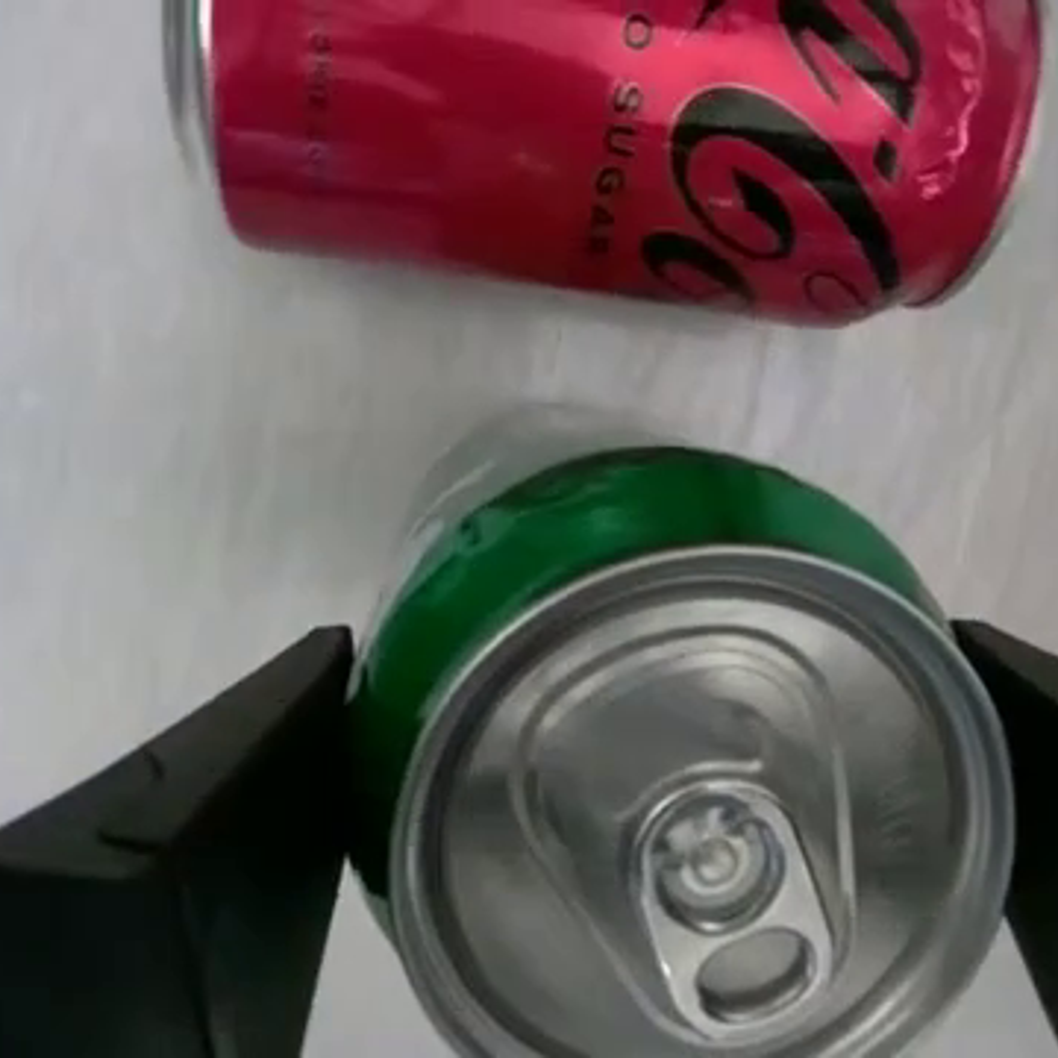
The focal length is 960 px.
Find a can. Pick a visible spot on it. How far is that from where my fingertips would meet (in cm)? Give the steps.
Where the fingertips would meet: pixel (654, 693), depth ≈ 10.9 cm
Can: pixel (680, 774), depth ≈ 8.0 cm
Ahead = object depth − fingertip depth = 8.0 − 10.9 = -2.9 cm
Right of the fingertips ≈ -0.1 cm
Down from the fingertips ≈ 0.2 cm
Straight-line distance = √(ahead² + right² + down²) = √((-2.9)² + (-0.1)² + 0.2²) = 2.9 cm
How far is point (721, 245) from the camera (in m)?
0.141
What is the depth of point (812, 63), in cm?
12.6
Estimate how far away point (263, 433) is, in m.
0.190
